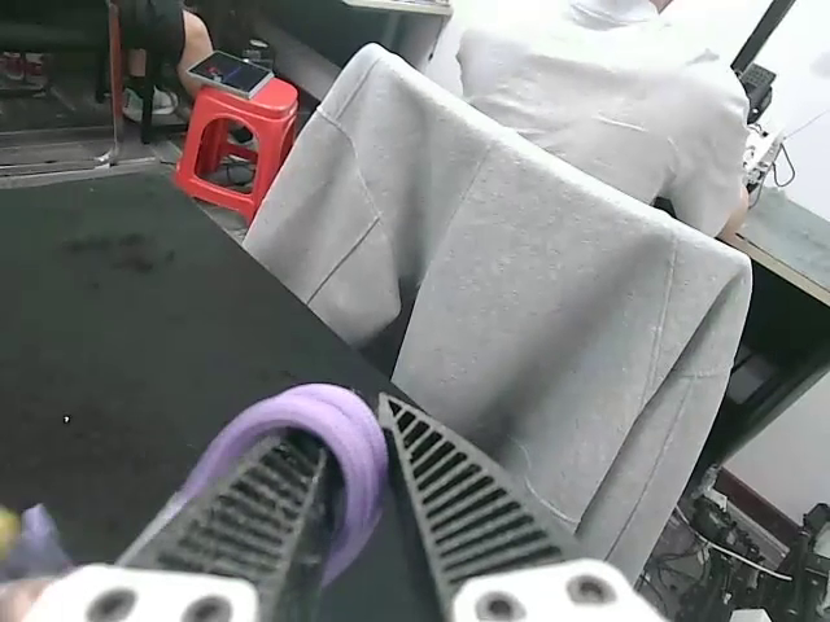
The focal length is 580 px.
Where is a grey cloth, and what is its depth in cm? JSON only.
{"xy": [577, 323], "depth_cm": 58.0}
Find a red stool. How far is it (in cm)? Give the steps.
Pixel: (269, 113)
Edge pixels: (207, 200), (257, 93)
Span in pixels = sqrt((257 - 207)**2 + (200 - 93)**2) = 118 px
True span ~ 35.2 cm
Depth = focal length * true span / span in pixels = 580 * 35.2 / 118 = 173.0 cm
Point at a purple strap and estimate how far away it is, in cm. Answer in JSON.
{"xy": [327, 411], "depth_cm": 11.2}
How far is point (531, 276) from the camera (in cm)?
58.0
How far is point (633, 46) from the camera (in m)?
0.747
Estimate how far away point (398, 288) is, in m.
0.697
